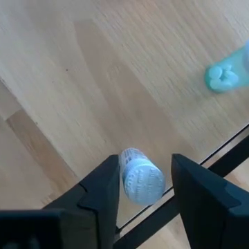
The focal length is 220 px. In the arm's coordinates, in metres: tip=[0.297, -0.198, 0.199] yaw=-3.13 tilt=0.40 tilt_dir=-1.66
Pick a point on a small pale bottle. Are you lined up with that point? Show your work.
Small pale bottle: pixel (143, 186)
Spot straight below the gripper: (149, 163)
Gap right in the image ≈ -0.004 m
Gap up in the image ≈ -0.008 m
Image right, in the arm's axes = (cos(yaw), sin(yaw)) = (cos(-3.13), sin(-3.13)) = (-1.000, -0.012)
Image up, in the arm's axes = (-sin(yaw), cos(yaw)) = (0.012, -1.000)
Move = gap right * image right + gap up * image up = -0.004 * (-1.000, -0.012) + (-0.008) * (0.012, -1.000) = (0.004, 0.008) m
New position = tip + move = (0.297, -0.198) + (0.004, 0.008) = (0.301, -0.190) m
Length of the move = sqrt(0.004^2 + 0.008^2) = 0.009 m
Lined up (within 0.02 m)? 0.009 < 0.02, so yes
